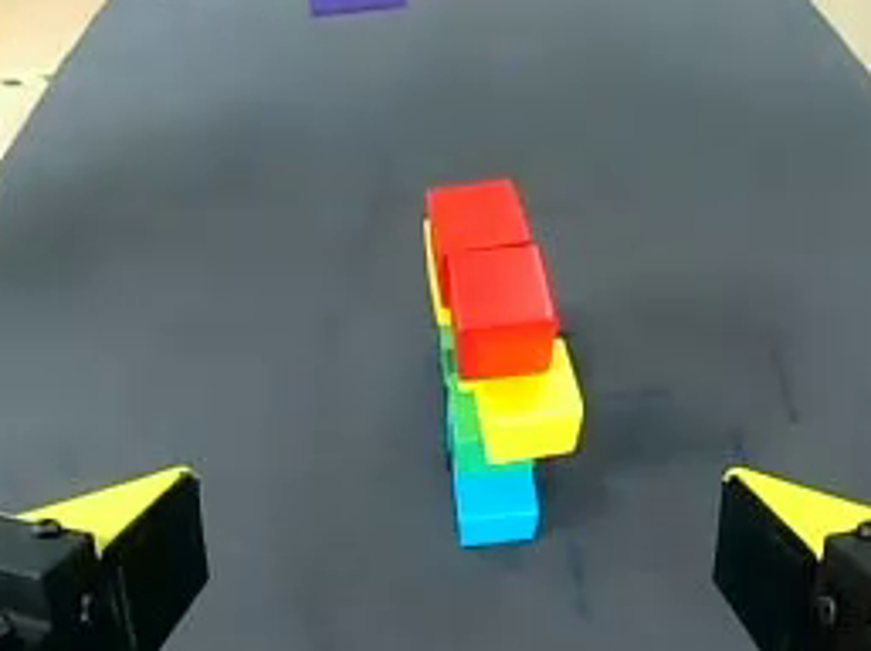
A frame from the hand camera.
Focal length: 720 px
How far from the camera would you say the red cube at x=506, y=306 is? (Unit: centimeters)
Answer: 21.4
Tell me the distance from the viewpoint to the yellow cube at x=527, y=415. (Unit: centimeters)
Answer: 22.1
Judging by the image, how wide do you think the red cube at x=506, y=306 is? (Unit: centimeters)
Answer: 2.9
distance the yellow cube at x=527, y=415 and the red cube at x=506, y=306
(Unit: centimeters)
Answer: 3.7
